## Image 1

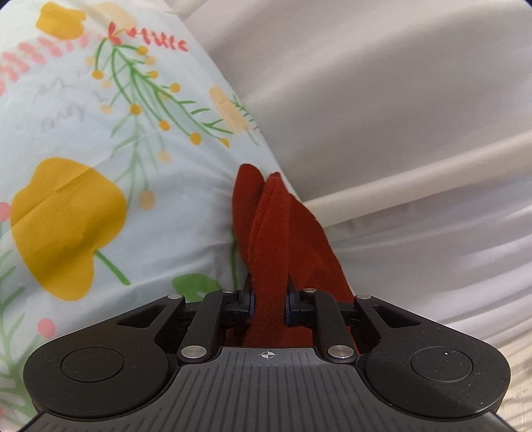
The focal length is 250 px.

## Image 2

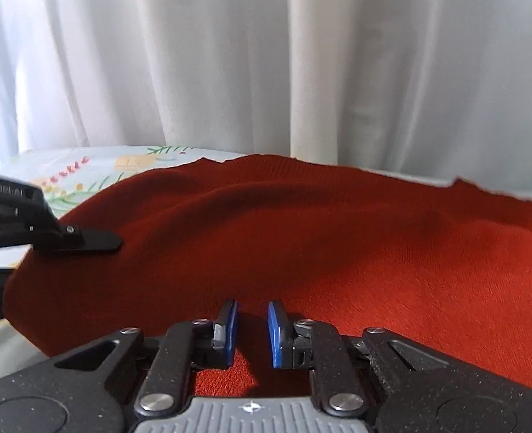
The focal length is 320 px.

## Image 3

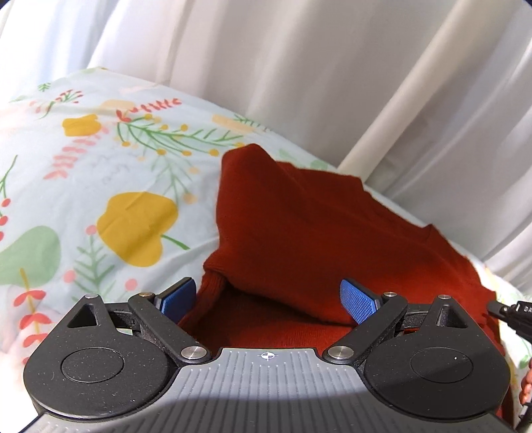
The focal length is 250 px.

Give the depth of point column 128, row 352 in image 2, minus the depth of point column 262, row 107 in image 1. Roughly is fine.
-260 mm

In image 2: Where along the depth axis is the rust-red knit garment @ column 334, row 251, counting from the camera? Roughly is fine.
approximately 188 mm

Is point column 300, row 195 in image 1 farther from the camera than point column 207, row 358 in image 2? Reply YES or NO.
YES

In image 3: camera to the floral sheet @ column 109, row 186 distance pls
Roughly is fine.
approximately 199 mm

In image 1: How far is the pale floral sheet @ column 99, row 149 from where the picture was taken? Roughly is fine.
approximately 129 mm

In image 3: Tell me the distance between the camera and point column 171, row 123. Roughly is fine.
approximately 302 mm

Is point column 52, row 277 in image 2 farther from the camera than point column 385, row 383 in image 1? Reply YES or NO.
YES

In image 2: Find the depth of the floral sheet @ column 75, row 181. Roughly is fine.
approximately 383 mm

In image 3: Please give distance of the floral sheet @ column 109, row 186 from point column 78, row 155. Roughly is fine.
approximately 70 mm

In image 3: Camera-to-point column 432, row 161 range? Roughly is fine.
approximately 383 mm

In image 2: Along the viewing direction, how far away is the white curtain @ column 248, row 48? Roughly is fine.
approximately 364 mm

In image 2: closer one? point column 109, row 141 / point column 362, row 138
point column 362, row 138

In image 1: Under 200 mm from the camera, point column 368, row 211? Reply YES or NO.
NO

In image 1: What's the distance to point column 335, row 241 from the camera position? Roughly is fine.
approximately 465 mm

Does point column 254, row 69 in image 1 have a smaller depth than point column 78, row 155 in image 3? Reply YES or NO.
NO

